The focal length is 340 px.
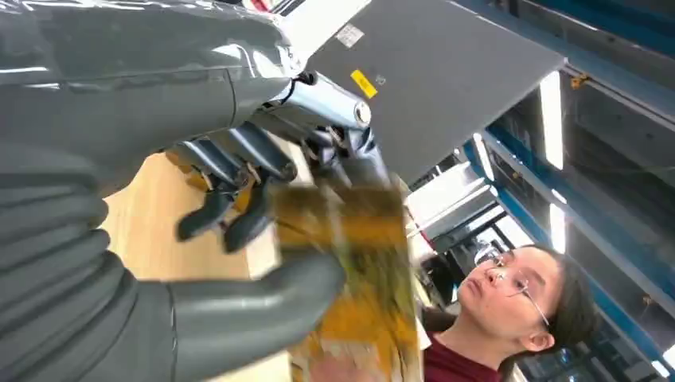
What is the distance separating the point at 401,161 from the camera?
348 mm

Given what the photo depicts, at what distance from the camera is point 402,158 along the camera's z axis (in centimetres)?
35.0

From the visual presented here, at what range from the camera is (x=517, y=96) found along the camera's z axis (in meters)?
0.31
